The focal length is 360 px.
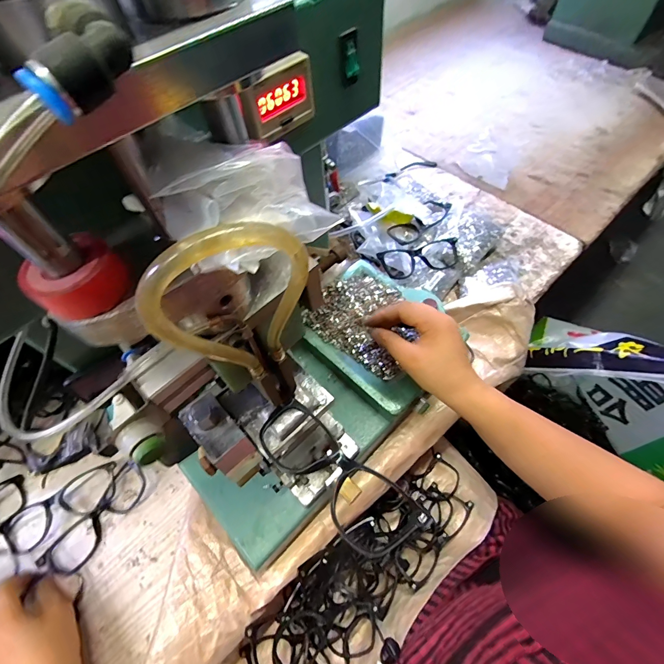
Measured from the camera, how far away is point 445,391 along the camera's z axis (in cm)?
35.9

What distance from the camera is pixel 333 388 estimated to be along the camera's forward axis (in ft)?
1.494

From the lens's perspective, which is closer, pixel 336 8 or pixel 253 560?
pixel 336 8

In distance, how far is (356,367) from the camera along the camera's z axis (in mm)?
440

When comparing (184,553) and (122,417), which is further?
(184,553)

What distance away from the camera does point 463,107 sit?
3.922 ft

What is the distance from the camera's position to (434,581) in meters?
0.427

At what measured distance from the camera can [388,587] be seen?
17.87 inches

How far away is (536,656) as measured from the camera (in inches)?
8.68

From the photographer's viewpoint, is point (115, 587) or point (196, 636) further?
point (115, 587)

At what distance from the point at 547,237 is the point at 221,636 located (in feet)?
2.615

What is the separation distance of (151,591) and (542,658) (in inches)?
15.06

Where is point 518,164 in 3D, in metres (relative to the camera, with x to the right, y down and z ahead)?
(0.477, -0.428, 0.913)

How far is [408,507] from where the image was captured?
1.658ft

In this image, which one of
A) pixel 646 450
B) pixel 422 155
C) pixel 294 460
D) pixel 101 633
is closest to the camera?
pixel 294 460

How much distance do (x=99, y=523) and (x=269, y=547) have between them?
226 mm

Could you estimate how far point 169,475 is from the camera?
45.3 centimetres

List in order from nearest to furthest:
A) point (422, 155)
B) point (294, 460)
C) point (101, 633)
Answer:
point (294, 460) → point (101, 633) → point (422, 155)

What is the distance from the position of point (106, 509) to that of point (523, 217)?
33.65 inches

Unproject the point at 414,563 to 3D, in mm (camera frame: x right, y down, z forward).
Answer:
(108, 304, 467)

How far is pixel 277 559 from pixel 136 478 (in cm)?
20.8

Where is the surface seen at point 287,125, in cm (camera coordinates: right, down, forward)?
(-2.7, -12.9, 22.3)

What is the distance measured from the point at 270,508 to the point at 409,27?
1.638 metres
